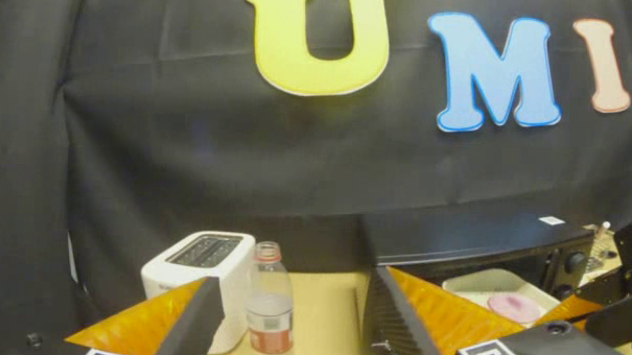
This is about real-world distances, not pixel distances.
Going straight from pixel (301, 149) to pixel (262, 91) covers 7 inches.
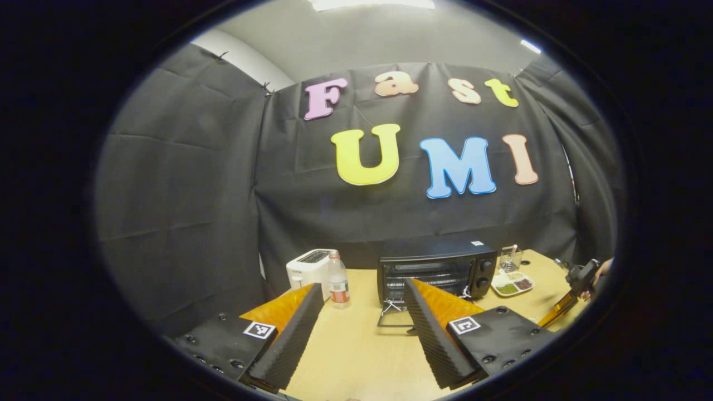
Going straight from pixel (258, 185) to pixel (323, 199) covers 18 inches.
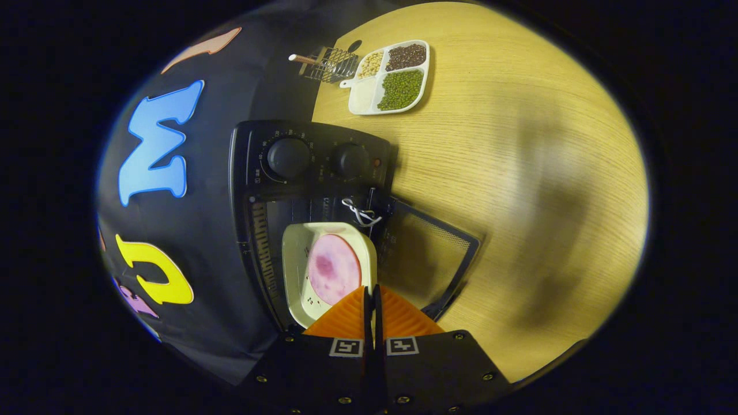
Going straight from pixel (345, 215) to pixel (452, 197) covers 5 inches.
